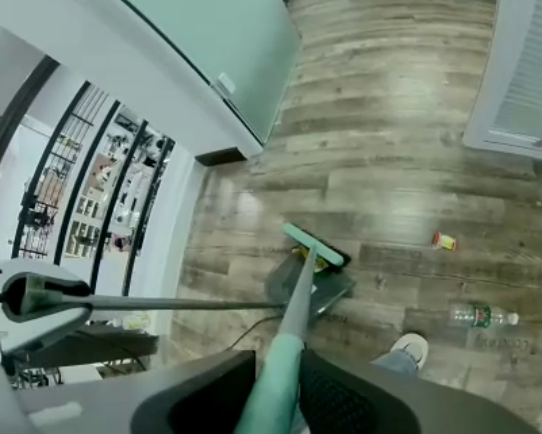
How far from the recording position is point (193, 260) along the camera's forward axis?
39.69 inches

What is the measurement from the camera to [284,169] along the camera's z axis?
36.50 inches

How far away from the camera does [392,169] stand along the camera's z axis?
0.69 m

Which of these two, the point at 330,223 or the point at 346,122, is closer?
the point at 330,223

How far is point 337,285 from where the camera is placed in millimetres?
627

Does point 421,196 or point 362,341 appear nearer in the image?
point 362,341

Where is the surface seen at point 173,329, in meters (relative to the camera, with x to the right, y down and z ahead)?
(-0.528, 0.576, 0.920)

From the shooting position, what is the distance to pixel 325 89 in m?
1.00

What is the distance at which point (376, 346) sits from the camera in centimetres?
50.9

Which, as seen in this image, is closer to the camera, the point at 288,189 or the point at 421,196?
the point at 421,196

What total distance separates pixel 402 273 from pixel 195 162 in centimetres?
113.9

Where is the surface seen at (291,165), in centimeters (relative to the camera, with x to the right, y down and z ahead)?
(8.9, -23.2, 91.8)

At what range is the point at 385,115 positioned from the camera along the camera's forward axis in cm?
78.7

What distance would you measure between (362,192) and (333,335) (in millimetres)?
524

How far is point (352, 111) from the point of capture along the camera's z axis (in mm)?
874

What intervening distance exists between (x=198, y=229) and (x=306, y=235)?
63.4 cm

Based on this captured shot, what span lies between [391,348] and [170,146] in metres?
1.45
